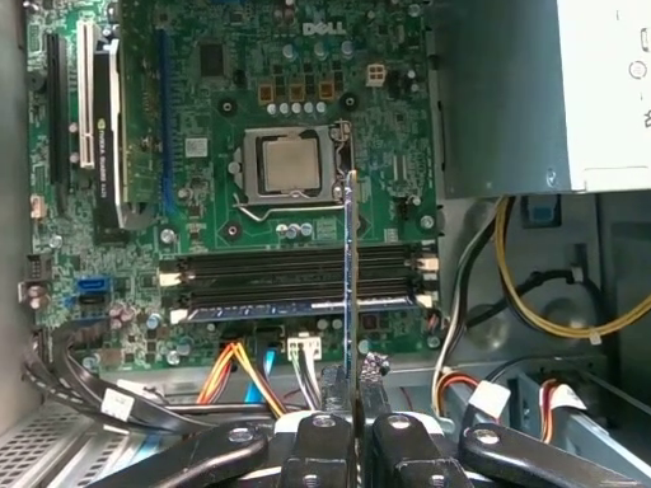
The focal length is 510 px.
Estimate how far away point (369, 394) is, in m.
0.131
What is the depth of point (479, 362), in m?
0.317
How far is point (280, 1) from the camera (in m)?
0.309
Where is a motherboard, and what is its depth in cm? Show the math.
Location: (207, 107)
Endpoints: (29, 149), (432, 153)
Apparent span = sqrt((432 - 29)^2 + (153 - 149)^2) = 403 px
True span: about 24.3 cm
Distance = focal length * true span / apparent span = 510 * 24.3 / 403 = 30.8 cm
